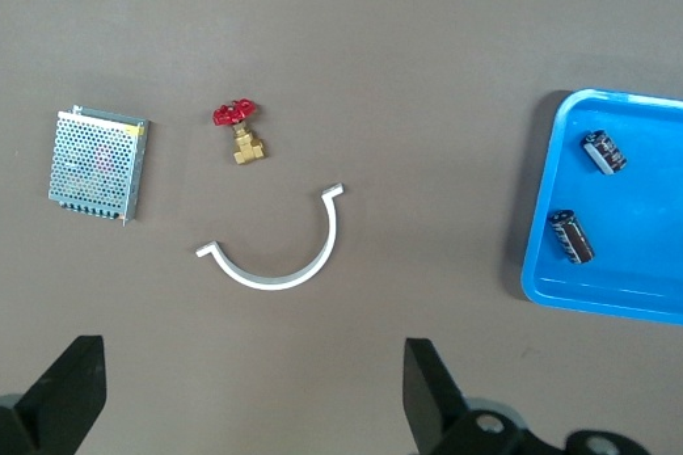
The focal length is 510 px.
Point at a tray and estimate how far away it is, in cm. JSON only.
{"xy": [639, 214], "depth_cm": 62.1}
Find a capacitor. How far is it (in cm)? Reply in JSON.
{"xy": [565, 226], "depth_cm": 60.0}
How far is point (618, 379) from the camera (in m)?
0.655
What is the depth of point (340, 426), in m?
0.685
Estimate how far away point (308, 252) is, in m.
0.651
